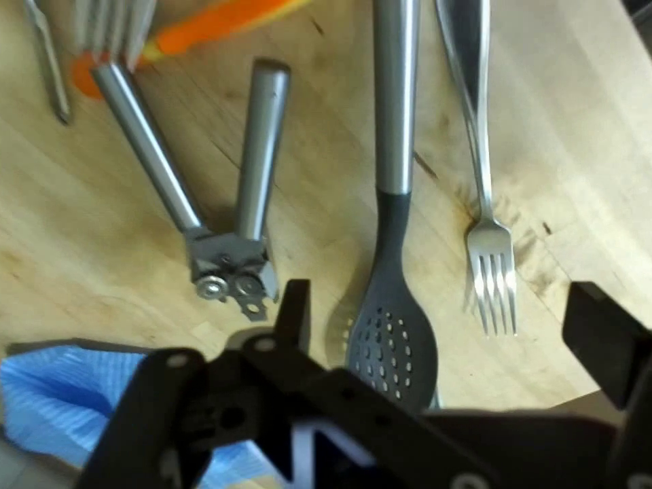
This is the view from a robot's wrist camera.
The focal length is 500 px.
nearest pick (the blue cloth located at 66,387, the can opener located at 229,258): can opener
closest between the point at 492,398 and the point at 420,70: point at 420,70
viewer distance to the point at 128,289 (inches): 15
estimated depth of the point at 485,259 (inches): 12
further back: the point at 373,196 or the point at 424,64: point at 373,196
lens-to-point at 321,274 distance (inches): 14
